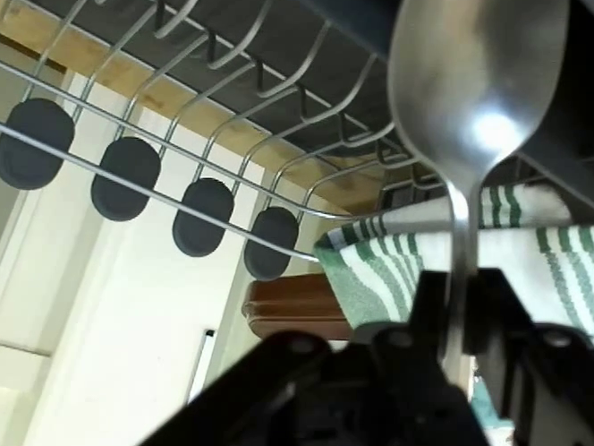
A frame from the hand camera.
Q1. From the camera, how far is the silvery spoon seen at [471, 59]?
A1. 151 mm, roughly.

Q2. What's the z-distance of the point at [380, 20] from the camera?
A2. Around 158 mm.

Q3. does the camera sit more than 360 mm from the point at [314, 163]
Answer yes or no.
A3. Yes

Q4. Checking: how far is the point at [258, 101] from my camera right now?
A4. About 438 mm from the camera.

